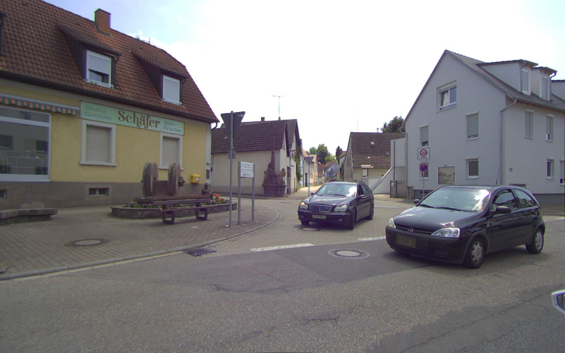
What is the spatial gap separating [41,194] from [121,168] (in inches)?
124

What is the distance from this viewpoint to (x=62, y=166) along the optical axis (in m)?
11.8

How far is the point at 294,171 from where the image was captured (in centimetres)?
4246

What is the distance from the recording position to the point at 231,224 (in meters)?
8.21

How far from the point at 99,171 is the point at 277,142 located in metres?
14.8

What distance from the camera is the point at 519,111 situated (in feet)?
62.8

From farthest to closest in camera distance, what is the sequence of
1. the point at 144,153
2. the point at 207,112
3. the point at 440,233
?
the point at 207,112, the point at 144,153, the point at 440,233

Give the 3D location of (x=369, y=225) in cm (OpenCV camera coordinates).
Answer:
(268, 142, 913)

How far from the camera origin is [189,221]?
28.8ft

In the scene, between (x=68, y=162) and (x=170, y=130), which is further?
(x=170, y=130)

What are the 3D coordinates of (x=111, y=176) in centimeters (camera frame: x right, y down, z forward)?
(-789, -8, 1324)

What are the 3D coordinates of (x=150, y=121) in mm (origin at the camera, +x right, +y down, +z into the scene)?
(-6807, -2760, 14666)

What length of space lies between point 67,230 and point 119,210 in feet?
9.03

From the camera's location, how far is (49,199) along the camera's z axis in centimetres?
1139

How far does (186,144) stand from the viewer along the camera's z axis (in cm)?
1636

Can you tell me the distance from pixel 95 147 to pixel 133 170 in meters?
1.83

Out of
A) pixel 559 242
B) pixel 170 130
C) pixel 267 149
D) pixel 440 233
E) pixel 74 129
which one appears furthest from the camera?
pixel 267 149

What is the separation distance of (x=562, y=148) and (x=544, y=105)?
4.26 meters

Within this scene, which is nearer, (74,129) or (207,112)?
(74,129)

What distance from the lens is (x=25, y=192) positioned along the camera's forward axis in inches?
425

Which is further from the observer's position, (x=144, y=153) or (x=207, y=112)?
(x=207, y=112)

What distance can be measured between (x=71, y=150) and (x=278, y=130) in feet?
50.1

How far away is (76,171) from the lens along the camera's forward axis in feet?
39.8
